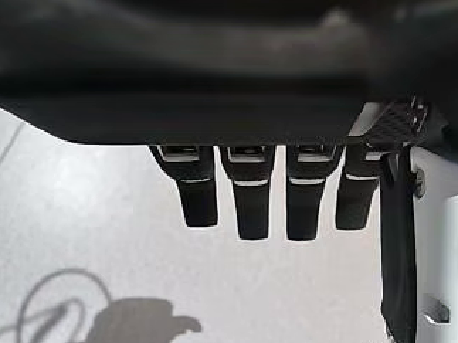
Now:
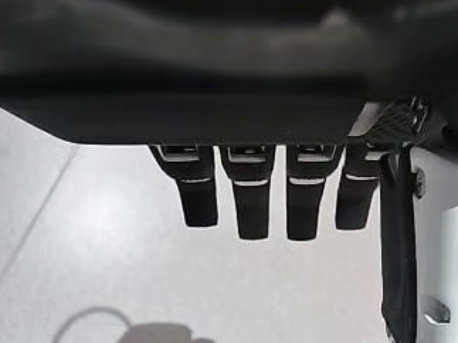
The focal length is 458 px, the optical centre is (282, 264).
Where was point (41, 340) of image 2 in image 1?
out of view
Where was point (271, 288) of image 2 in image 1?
[235, 253]
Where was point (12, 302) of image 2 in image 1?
out of view
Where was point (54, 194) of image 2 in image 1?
[11, 152]
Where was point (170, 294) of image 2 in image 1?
[133, 256]
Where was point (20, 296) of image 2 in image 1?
out of view
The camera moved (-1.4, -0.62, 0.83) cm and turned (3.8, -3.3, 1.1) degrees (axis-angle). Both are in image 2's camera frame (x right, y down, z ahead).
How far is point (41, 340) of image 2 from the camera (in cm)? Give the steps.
In image 1: out of view, so can't triangulate
Estimated depth ≈ 54.9 cm
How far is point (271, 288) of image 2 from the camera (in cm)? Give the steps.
In image 1: (235, 253)
Lens distortion: small
Without the rotation = (235, 253) rotated by (-3.8, 3.3, -1.1) degrees = (262, 284)
Parallax in x = 262 − 271 = -9 px, too small to triangulate
Estimated depth ≈ 66.1 cm
